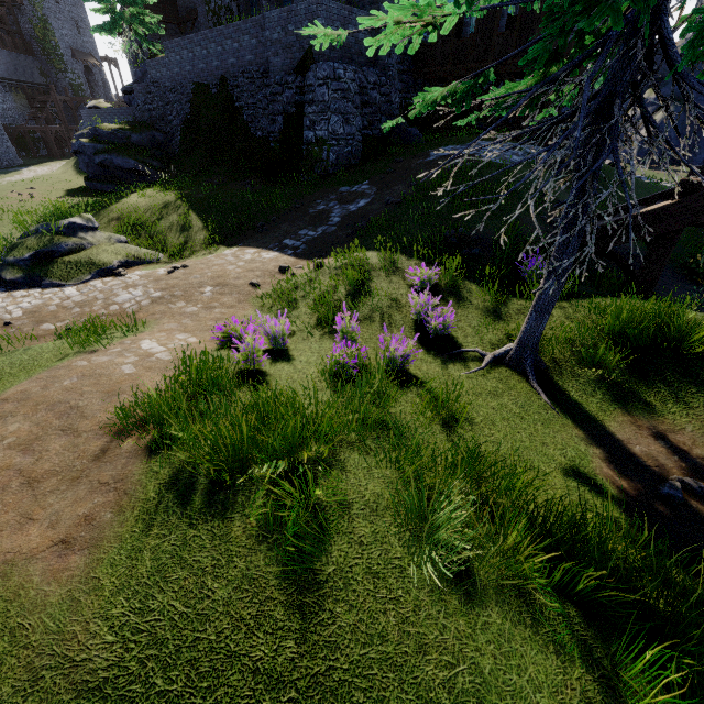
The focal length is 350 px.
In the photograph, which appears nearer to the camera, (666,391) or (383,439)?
(383,439)

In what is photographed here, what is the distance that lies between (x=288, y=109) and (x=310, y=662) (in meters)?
19.1

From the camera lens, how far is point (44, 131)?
39375mm

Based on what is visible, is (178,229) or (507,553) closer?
(507,553)

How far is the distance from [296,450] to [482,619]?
197 centimetres

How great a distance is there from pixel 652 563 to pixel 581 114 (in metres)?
3.52

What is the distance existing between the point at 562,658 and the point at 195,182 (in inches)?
822

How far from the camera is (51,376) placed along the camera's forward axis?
5.01 meters

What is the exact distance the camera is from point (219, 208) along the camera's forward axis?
14227 mm

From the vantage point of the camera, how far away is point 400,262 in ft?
26.8

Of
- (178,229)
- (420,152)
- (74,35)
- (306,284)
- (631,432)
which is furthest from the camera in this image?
(74,35)

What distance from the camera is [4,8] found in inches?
1608

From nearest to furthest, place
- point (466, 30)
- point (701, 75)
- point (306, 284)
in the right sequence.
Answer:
point (701, 75), point (306, 284), point (466, 30)

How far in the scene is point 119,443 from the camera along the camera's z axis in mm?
3703

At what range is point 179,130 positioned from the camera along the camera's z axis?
2270 centimetres

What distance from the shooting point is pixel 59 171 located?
3272 centimetres

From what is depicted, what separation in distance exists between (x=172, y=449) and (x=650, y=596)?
421 centimetres

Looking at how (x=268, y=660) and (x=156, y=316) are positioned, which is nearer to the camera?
(x=268, y=660)

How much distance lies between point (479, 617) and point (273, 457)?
2009 mm

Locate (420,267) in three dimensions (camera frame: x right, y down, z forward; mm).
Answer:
(1543, -1888, 7898)

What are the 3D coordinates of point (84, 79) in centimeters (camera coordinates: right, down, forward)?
(-3700, -3761, 4862)

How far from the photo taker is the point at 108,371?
5.20m

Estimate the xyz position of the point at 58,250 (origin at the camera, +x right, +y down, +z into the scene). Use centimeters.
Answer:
(-878, -305, 1055)
